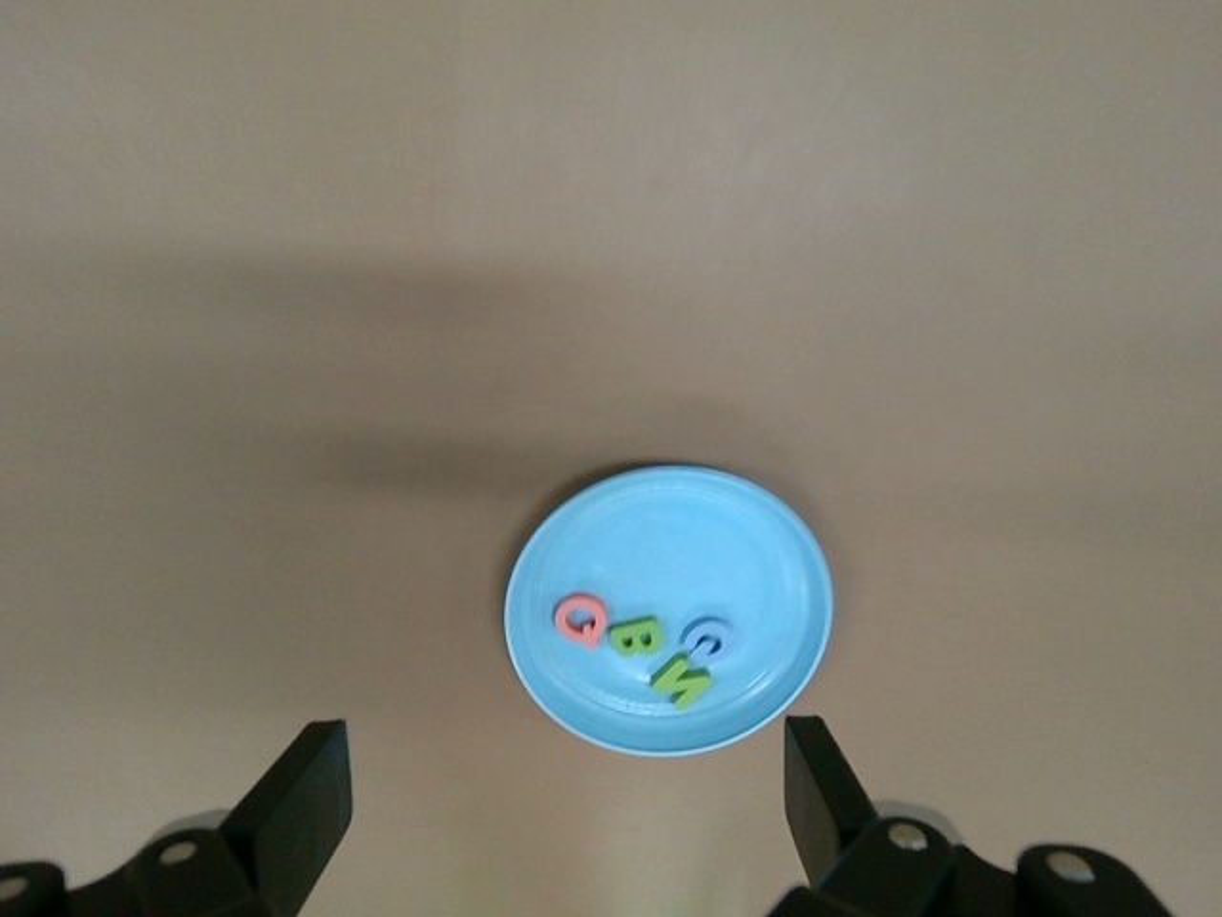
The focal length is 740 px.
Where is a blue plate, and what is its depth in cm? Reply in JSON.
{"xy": [684, 554], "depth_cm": 45.5}
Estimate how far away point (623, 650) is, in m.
0.467
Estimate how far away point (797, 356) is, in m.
0.421
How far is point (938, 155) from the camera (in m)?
0.389
